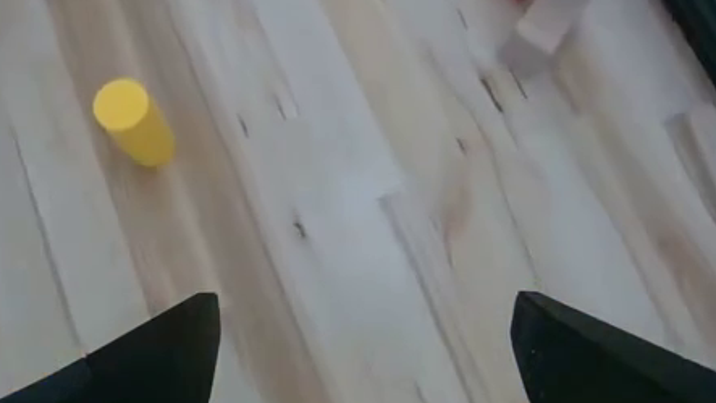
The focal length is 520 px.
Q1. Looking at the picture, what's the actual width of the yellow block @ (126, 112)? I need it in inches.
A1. 1.1

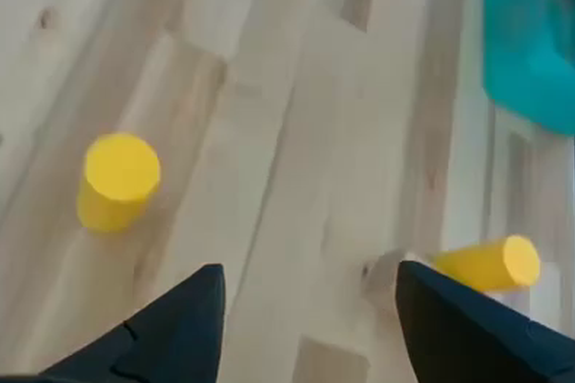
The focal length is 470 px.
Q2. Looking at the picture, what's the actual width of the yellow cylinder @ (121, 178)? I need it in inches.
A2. 1.1

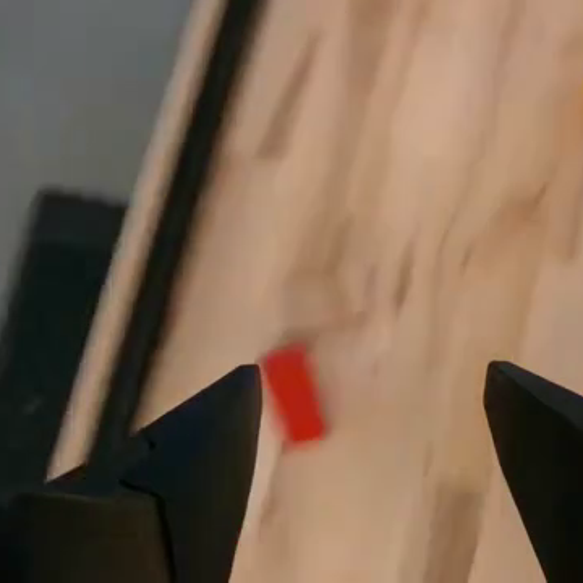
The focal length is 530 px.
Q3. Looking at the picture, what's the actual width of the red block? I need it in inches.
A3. 1.0

